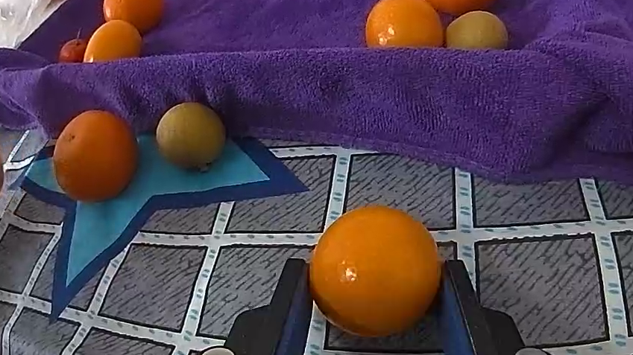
If a gradient fades the image to black at its top edge, which of the dimpled orange near [375, 266] or the greenish fruit near [189, 135] would be dimmed more?
1) the greenish fruit 2) the dimpled orange
=> 1
Numbering the items starting from the image's right edge, which gets number 1, the greenish fruit near [189, 135] or the dimpled orange near [375, 266]?
1) the dimpled orange 2) the greenish fruit
=> 1
If a scanner bar swept this photo starting at its right side, which would it pass over sooner, the greenish fruit near [189, 135] or the dimpled orange near [375, 266]?
1) the greenish fruit 2) the dimpled orange
=> 2
Suppose someone insists the greenish fruit near [189, 135] is not farther from the camera than the dimpled orange near [375, 266]. Are they wrong or right?
1) wrong 2) right
=> 1
If an ultrasonic sensor beside the lens pinged both, which echo would return last: the greenish fruit near [189, 135] or the dimpled orange near [375, 266]?
1) the greenish fruit 2) the dimpled orange
=> 1
Reading the image from its top edge downward, does the greenish fruit near [189, 135] come after the dimpled orange near [375, 266]?
1) yes 2) no
=> 2
